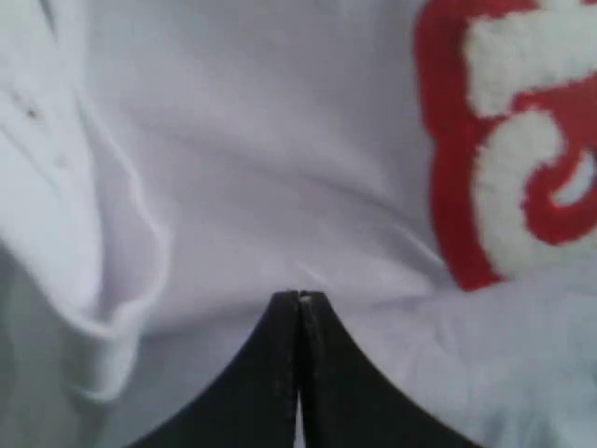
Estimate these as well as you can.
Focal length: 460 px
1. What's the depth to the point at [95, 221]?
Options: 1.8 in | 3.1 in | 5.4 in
5.4 in
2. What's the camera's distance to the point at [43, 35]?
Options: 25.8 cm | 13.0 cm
13.0 cm
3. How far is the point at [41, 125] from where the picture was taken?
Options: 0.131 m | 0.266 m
0.131 m
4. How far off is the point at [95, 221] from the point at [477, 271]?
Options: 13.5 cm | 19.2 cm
13.5 cm
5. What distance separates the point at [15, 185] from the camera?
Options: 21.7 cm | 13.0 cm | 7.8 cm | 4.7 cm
13.0 cm
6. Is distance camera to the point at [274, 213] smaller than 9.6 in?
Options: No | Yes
Yes
